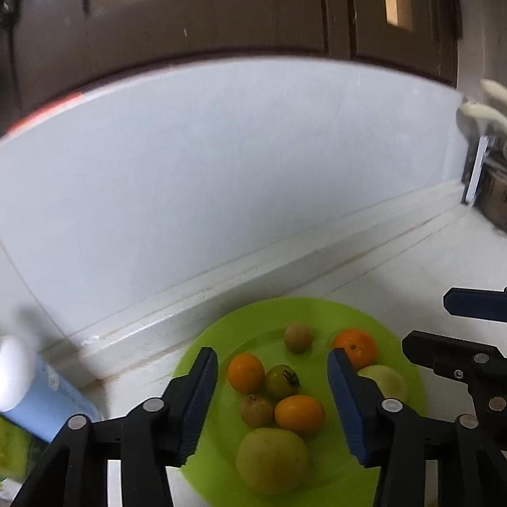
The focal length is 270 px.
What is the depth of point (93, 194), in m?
0.159
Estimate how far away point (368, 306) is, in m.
0.295
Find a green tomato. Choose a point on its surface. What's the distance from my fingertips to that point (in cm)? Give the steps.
Where the fingertips would meet: pixel (271, 355), depth ~ 13.1 cm
Green tomato: pixel (281, 381), depth ~ 20.4 cm
Ahead = object depth - fingertip depth = 20.4 - 13.1 = 7.3 cm
Right of the fingertips ~ 0.7 cm
Down from the fingertips ~ 4.1 cm
Distance = sqrt(ahead**2 + right**2 + down**2) = sqrt(7.3**2 + 0.7**2 + 4.1**2) = 8.4 cm
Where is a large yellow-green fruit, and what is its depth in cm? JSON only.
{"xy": [272, 460], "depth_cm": 14.5}
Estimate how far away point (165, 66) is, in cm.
17.1
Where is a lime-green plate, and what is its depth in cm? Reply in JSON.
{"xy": [232, 325], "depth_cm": 26.4}
